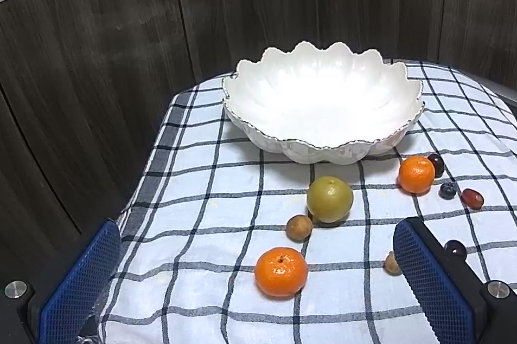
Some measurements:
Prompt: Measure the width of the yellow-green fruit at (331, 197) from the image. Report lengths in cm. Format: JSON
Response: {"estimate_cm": 4.6}

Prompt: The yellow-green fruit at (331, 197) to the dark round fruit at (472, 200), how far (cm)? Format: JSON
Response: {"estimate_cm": 17.1}

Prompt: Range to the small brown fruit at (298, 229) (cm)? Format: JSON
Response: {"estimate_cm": 31.0}

